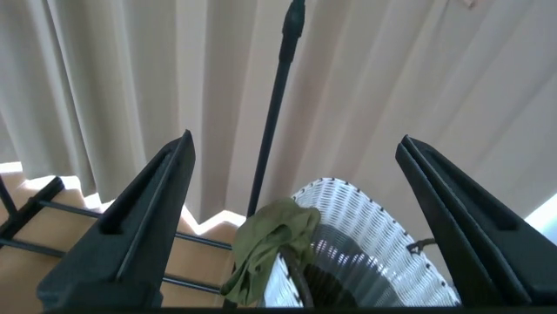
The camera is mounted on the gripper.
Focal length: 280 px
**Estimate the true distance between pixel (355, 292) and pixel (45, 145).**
1038 millimetres

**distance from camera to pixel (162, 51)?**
693 millimetres

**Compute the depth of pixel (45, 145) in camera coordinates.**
875 millimetres

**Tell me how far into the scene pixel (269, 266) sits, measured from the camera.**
515 millimetres

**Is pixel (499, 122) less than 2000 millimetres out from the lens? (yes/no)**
yes

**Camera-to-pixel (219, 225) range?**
1039 millimetres

